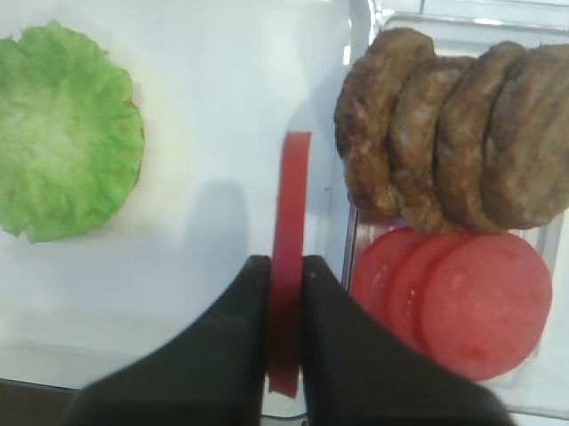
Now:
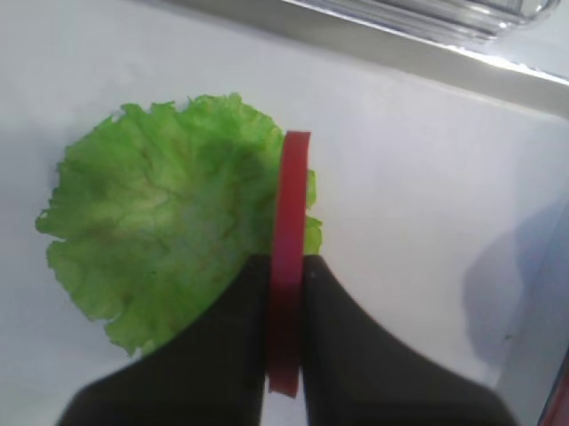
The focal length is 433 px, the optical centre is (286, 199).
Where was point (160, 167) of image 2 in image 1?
[15, 89]
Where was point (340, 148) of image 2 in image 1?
[154, 53]
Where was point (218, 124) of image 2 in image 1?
[49, 47]
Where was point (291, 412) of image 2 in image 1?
[164, 274]
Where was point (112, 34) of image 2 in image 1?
out of view
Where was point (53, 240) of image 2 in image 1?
out of view
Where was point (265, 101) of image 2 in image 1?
[88, 26]
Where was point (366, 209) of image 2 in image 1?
[186, 98]
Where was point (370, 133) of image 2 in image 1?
[174, 37]
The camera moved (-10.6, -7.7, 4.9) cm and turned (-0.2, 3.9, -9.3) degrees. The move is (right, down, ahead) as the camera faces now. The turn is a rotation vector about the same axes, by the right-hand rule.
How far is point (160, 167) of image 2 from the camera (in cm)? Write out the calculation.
Match in image 1: (15, 89)
Lens distortion: small
With the camera's turn undone = (15, 89) rotated by (0.2, -3.9, 9.3) degrees = (-5, 36)
Shift in x = -5 - 160 = -165 px
Pixels from centre = -5 - 286 = -291 px
Depth = (focal length * move right - pixels from centre * move ahead) / shift = (433 * (-10.6) - (-291) * 4.9) / (-165) = (-4589.8 - (-1425.9)) / (-165) = -3163.9 / (-165) = 19.2 cm
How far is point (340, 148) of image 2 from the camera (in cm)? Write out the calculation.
Match in image 1: (154, 53)
Lens distortion: small
With the camera's turn undone = (154, 53) rotated by (0.2, -3.9, 9.3) degrees = (147, 26)
Shift in x = 147 - 340 = -193 px
Pixels from centre = 147 - 286 = -139 px
Depth = (focal length * move right - pixels from centre * move ahead) / shift = (433 * (-10.6) - (-139) * 4.9) / (-193) = (-4589.8 - (-681.1)) / (-193) = -3908.7 / (-193) = 20.3 cm
